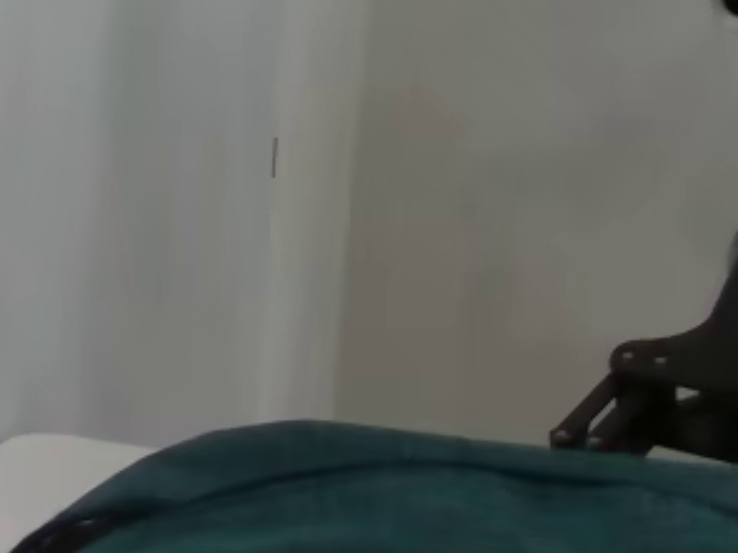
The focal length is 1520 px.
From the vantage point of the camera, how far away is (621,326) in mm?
1748

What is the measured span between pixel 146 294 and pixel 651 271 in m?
0.787

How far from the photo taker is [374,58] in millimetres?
1759

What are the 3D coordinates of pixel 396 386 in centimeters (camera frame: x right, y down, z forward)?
(3.2, 13.1, 181.2)

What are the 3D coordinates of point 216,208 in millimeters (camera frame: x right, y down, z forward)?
(-126, -56, 1254)

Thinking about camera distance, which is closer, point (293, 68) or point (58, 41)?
point (58, 41)

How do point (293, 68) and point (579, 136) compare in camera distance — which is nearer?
point (293, 68)

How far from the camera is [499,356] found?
1.780 m

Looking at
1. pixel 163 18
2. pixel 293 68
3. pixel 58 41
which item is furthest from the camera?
pixel 293 68

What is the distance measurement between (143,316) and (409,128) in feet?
2.356

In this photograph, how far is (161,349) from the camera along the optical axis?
1160mm

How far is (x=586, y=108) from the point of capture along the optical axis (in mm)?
1718

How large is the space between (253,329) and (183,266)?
9.71 inches

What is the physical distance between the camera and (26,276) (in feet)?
2.936

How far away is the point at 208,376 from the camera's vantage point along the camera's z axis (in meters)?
1.291

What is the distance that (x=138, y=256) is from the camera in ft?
3.551

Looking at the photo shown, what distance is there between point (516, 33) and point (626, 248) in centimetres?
27.1

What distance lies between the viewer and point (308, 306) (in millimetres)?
1633

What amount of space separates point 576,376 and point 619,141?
27.2 cm

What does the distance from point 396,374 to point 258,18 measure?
0.620m

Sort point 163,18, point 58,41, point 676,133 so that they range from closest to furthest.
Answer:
point 58,41
point 163,18
point 676,133

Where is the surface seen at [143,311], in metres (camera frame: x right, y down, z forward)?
(-0.164, 0.026, 1.104)
